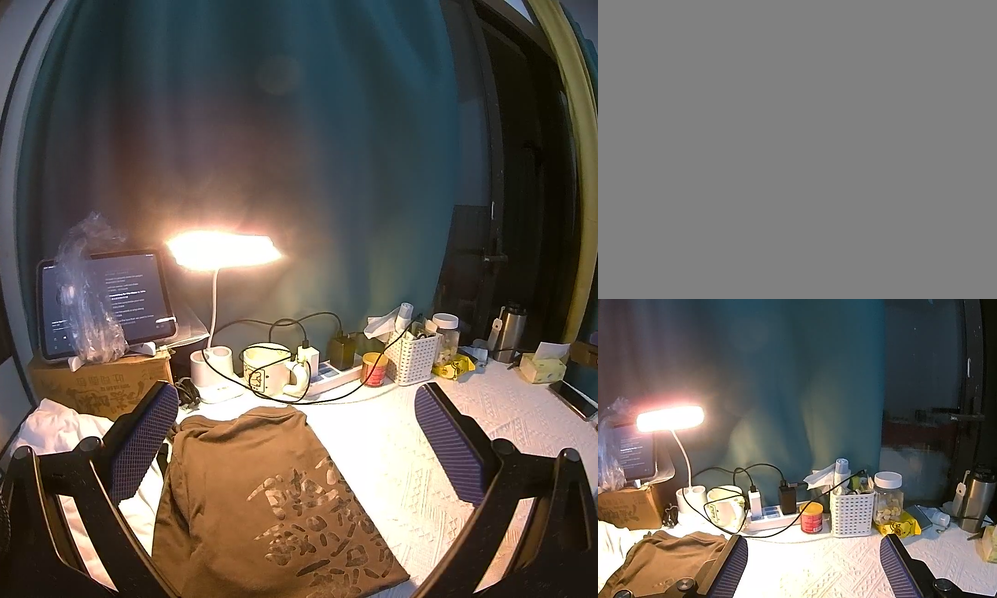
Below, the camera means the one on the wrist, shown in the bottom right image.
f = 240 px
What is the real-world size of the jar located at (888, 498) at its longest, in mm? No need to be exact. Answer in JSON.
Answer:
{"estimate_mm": 121}
